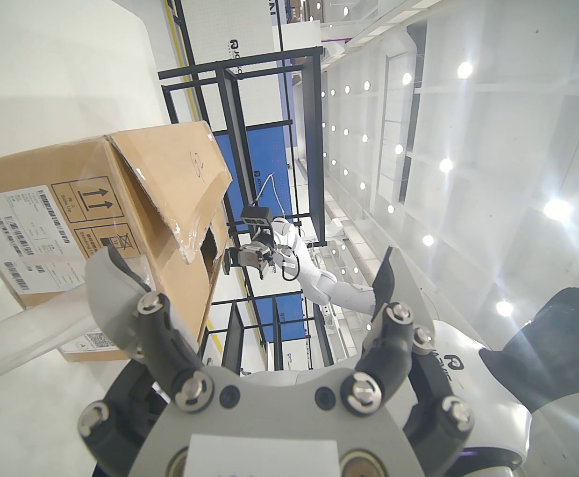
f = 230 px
Tell me which of the box located at column 53, row 185 and the point at column 55, row 75 is more distant from the lens.
=> point at column 55, row 75
Determine the distance from the point at column 97, row 17 to the point at column 508, row 329. Report lengths in meters. Round it. Digits only.
=> 5.9
Depth check: which is nearer the camera, the point at column 278, row 28 or the point at column 508, row 329?
=> point at column 278, row 28
Can you tell how far the point at column 218, row 56 is from the camera in meters? Round it. Digits only.
=> 2.4
What's the depth to the point at column 97, row 17 in meters? Round it. Digits only.
=> 0.3
The point at column 248, row 119 is how far from the camera in meters? Round it. Digits only.
=> 2.8
